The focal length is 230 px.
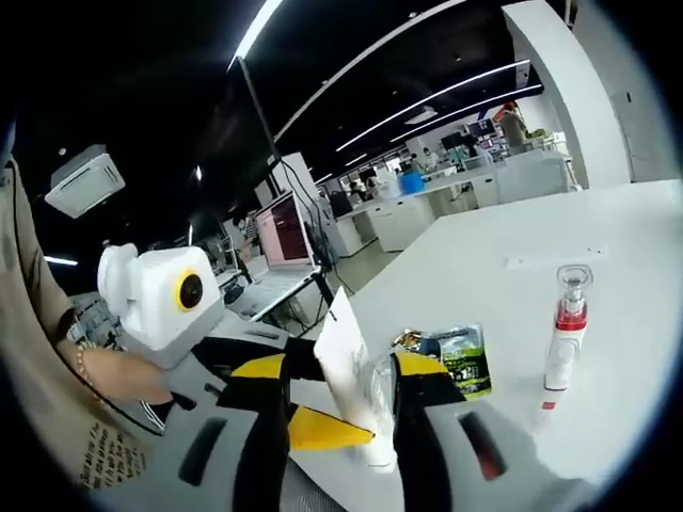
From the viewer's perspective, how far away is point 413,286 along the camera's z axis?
581 mm

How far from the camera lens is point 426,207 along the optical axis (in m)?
2.632

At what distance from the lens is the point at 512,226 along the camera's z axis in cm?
59.6

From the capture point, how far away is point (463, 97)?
3.584 meters

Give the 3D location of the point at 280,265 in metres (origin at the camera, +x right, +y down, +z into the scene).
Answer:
(-0.216, 0.036, 0.792)

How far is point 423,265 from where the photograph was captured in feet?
2.213

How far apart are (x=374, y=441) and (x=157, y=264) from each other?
170 millimetres

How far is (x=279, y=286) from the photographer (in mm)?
650

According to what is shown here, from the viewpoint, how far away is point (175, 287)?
0.103 meters

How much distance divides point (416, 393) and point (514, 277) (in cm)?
47.3

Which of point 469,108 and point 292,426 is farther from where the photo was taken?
point 469,108

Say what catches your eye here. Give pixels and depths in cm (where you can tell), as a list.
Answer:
- red-collared clear-capped pump bottle (564, 332)
- white table (512, 276): 38.9 cm
- tube (346, 367): 10.0 cm
- green sachet (460, 361): 28.2 cm

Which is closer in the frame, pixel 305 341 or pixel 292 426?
pixel 292 426

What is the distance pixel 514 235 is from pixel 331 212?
335.2cm

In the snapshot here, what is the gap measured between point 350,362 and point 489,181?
235.9 cm

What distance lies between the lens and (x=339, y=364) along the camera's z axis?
3.90 inches

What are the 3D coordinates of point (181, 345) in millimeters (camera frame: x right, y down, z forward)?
(-99, 57, 107)

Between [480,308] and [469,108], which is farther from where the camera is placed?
[469,108]
